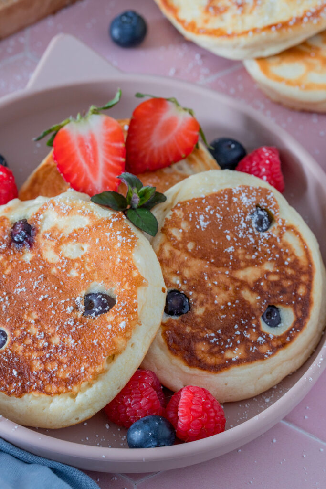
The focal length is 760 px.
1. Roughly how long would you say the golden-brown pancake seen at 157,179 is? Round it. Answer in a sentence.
Measured end to end, the golden-brown pancake seen at 157,179 is approximately 8 cm.
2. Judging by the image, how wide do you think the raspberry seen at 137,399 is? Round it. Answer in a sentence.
The span of the raspberry seen at 137,399 from edge to edge is 2 cm.
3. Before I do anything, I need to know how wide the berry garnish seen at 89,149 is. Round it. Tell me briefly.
The berry garnish seen at 89,149 measures 3 cm across.
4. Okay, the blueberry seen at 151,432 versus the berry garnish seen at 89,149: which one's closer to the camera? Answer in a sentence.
For the blueberry seen at 151,432 versus the berry garnish seen at 89,149, closer to the camera is the blueberry.
